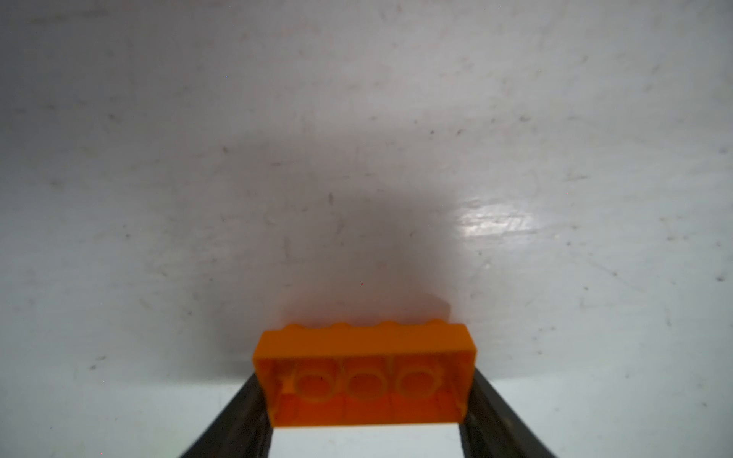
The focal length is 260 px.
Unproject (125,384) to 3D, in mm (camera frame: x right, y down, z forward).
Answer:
(-92, 58, 99)

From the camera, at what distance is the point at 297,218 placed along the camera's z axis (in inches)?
2.84

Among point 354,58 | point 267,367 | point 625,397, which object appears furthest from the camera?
point 625,397

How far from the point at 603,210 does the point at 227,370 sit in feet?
0.430

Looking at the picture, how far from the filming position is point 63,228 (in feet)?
0.241

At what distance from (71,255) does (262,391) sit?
0.226 ft

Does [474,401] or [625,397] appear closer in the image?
[474,401]

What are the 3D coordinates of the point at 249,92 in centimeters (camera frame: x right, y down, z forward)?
(-2.7, -2.8, 6.0)

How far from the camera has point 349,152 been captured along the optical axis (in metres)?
0.065

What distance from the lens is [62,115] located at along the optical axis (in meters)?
0.062

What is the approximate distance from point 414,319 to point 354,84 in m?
0.068

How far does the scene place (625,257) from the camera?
76mm

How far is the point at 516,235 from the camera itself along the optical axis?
0.243 ft

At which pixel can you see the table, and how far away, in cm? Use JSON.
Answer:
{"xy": [357, 118], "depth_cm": 6.2}

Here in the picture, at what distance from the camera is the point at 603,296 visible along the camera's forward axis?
3.22 inches

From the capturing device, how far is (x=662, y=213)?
0.071m

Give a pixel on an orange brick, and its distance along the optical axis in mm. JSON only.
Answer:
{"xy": [363, 348], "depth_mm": 76}
